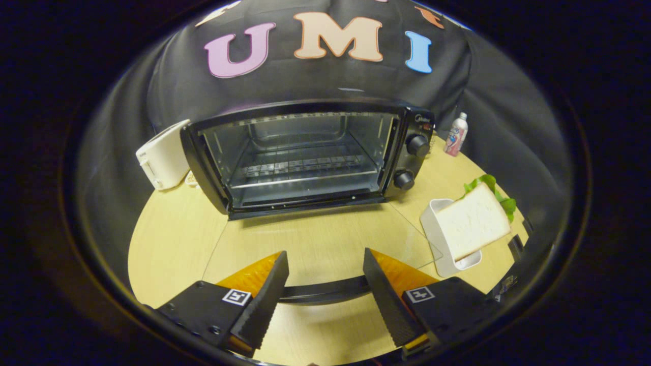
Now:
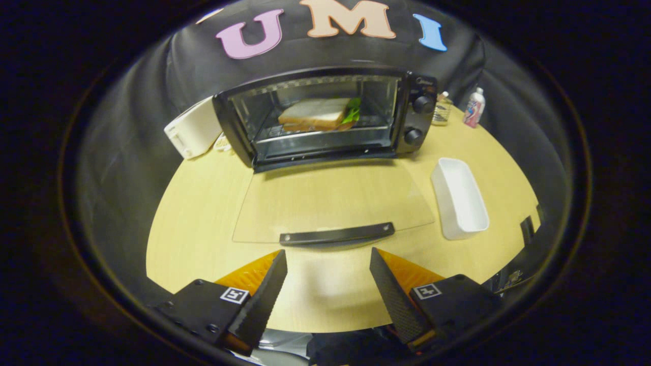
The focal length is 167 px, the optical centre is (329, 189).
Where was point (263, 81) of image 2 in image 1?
[239, 113]
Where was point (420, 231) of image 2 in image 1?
hidden
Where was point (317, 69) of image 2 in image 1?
[301, 102]
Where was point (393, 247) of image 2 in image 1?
hidden
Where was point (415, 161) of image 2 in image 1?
[402, 203]
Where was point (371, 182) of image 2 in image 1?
[359, 231]
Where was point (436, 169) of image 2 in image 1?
[427, 211]
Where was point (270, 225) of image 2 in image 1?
hidden
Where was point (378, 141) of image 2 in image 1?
[365, 185]
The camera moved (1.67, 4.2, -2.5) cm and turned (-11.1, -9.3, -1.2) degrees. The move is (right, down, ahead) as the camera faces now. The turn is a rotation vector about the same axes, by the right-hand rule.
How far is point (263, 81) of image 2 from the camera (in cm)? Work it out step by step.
Same point in image 1: (239, 113)
Lens distortion: too large to triangulate
Estimated depth ≈ 16.4 cm
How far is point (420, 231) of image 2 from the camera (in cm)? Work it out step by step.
Same point in image 1: hidden, so can't triangulate
Estimated depth ≈ 21.7 cm
